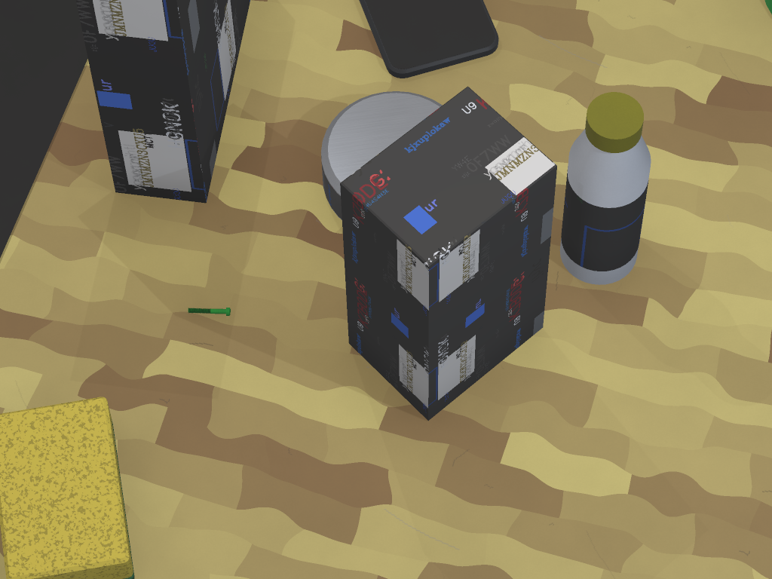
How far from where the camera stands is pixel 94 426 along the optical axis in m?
1.290

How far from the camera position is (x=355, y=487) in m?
1.302

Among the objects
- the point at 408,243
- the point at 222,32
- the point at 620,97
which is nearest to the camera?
the point at 408,243

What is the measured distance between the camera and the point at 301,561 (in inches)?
50.42

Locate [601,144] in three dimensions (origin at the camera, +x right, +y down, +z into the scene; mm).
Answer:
(113, -76, 1256)

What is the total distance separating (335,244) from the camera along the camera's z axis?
1.380m

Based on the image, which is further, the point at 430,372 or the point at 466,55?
the point at 466,55

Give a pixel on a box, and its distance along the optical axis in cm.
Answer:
(447, 251), 118.1 cm

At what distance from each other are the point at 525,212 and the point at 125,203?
11.23 inches

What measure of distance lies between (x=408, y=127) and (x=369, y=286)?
0.489ft

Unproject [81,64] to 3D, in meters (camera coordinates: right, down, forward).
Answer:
(-0.312, -0.230, 2.458)

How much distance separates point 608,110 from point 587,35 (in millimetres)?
204

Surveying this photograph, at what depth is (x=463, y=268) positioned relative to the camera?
1209 mm

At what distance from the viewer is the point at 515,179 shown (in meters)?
1.201

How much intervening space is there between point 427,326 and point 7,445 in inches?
9.41

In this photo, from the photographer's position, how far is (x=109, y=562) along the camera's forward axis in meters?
1.250

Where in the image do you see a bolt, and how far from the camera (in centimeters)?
(210, 310), 135.5 centimeters

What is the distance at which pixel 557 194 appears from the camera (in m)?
1.395

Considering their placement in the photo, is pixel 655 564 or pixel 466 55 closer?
pixel 655 564
